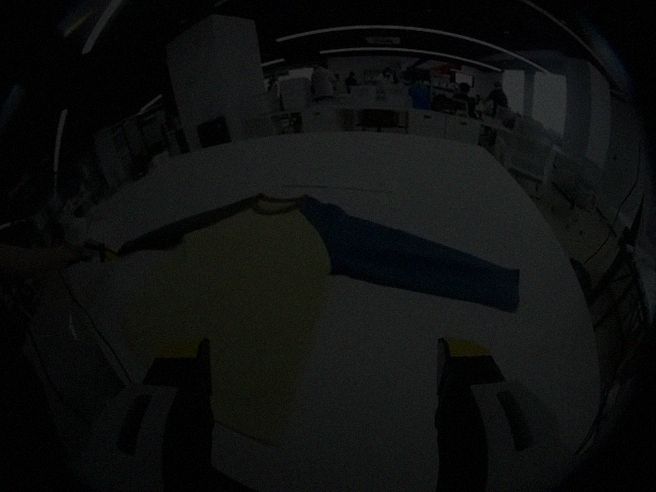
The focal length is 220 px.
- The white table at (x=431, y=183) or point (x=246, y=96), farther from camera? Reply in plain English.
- Point (x=246, y=96) lies farther out.
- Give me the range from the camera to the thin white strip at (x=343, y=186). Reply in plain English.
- The thin white strip at (x=343, y=186) sits about 20.0 inches away.
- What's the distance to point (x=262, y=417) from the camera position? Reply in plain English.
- The camera is 6.6 inches from point (x=262, y=417).
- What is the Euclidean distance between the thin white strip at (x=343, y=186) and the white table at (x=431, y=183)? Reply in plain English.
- About 8.8 inches apart.
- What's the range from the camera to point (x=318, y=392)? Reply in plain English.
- Approximately 7.4 inches.
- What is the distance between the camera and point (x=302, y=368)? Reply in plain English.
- 8.3 inches or so.
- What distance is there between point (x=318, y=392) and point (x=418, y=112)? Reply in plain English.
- About 91.2 inches, straight-line.
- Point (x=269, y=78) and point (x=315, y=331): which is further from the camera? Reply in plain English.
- Point (x=269, y=78) is further.
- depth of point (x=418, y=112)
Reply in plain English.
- Around 66.9 inches.
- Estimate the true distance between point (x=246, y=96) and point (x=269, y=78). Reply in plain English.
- Somewhere around 132.2 inches.
